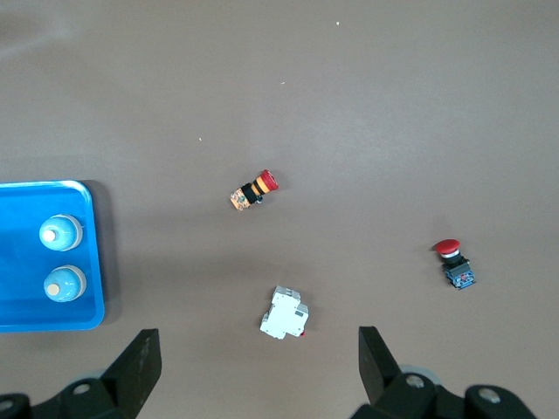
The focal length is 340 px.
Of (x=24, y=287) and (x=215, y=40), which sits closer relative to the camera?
(x=215, y=40)

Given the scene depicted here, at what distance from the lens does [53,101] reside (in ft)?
1.882

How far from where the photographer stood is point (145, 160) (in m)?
0.579

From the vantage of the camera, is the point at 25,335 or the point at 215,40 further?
the point at 25,335

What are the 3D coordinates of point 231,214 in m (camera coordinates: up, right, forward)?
(-0.006, -0.085, 0.584)

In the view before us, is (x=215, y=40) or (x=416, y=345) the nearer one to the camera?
(x=215, y=40)

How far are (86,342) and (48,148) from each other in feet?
1.181

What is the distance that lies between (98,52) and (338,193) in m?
0.466

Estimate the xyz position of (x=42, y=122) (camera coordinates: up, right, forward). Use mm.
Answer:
(153, -413, 579)

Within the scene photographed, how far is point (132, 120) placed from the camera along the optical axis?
1.876 feet

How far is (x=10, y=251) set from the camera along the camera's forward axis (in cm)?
60.6

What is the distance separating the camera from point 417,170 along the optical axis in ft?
1.839

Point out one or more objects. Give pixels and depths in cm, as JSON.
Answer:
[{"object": "table", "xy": [260, 366], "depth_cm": 61.6}]

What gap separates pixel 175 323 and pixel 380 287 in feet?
1.221

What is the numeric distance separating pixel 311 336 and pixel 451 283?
25.8cm

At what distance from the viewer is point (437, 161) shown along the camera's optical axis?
55.7 centimetres

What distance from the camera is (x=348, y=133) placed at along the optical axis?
21.98 inches

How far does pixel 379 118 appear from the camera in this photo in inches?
21.77
